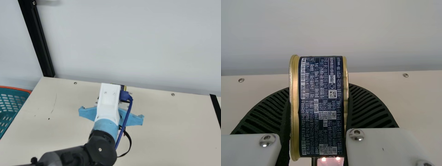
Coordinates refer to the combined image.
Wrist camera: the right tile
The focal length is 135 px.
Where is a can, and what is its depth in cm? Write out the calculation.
Pixel: (321, 107)
Edges: (318, 56), (318, 157)
Size in the image = 157 - 56 = 101 px
True size ~ 7.7 cm
Depth = focal length * true size / size in the image = 135 * 7.7 / 101 = 10.3 cm
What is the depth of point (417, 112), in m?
0.282
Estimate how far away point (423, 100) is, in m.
0.302
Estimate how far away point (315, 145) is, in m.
0.100
